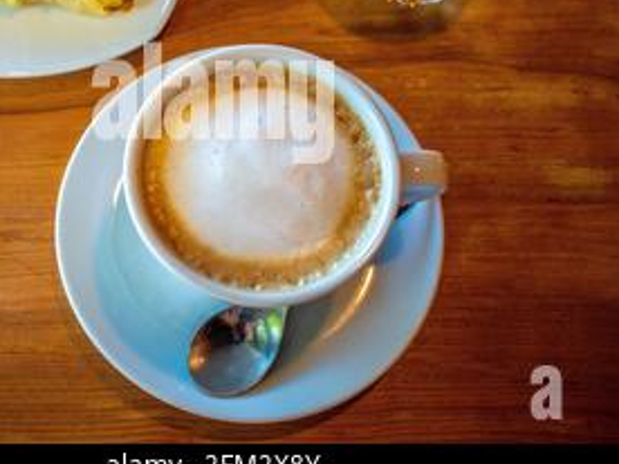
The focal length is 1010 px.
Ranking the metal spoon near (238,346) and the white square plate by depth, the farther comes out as the white square plate.
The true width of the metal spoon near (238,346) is 3.0 cm.
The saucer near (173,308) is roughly 13.8 cm across.
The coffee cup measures 9.1 cm across.
